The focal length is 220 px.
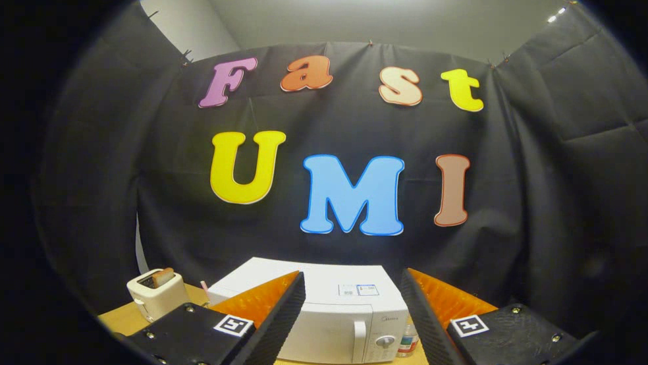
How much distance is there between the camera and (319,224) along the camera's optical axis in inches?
26.68

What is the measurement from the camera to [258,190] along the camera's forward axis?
2.353 feet

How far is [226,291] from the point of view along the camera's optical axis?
0.358m

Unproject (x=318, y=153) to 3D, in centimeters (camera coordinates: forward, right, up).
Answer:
(71.7, -2.0, 11.2)

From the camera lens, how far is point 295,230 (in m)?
0.688

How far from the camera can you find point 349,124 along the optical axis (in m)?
0.727

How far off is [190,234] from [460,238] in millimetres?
1026

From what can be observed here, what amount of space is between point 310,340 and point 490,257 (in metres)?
0.692

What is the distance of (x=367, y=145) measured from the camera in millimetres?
702

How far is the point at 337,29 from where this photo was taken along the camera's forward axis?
5.123ft

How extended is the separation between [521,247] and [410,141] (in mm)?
639

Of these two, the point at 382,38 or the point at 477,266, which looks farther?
the point at 382,38

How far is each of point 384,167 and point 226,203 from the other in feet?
1.878

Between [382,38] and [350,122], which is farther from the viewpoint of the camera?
[382,38]

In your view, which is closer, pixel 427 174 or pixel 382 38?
pixel 427 174

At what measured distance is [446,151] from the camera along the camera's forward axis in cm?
67.1

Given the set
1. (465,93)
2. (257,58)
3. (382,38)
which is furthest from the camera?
(382,38)

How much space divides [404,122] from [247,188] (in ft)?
2.017

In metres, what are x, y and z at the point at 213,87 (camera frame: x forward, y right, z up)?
(0.836, -0.543, 0.506)

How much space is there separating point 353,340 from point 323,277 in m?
0.208

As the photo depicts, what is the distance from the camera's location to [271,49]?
0.878 meters

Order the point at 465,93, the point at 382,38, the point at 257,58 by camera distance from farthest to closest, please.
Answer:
the point at 382,38 > the point at 257,58 > the point at 465,93

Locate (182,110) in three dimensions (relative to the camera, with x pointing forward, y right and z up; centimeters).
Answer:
(81.4, -69.8, 39.1)
